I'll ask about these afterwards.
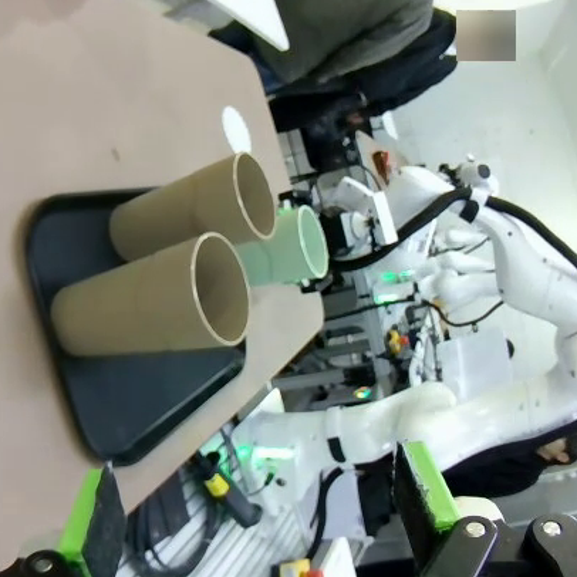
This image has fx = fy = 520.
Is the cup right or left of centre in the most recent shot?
left
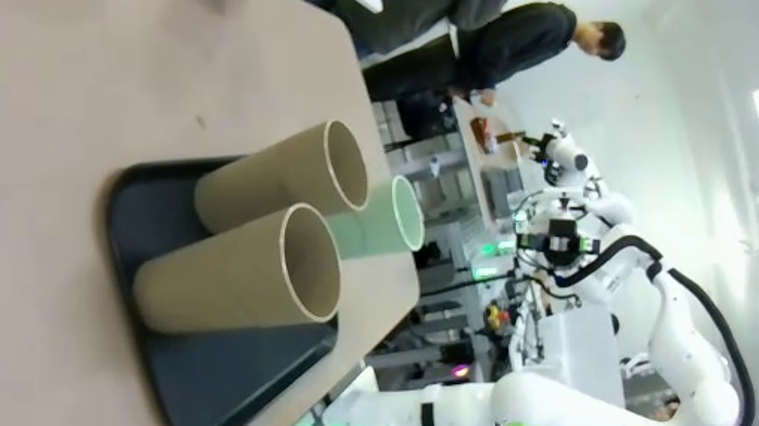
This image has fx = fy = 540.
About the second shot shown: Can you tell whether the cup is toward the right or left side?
left
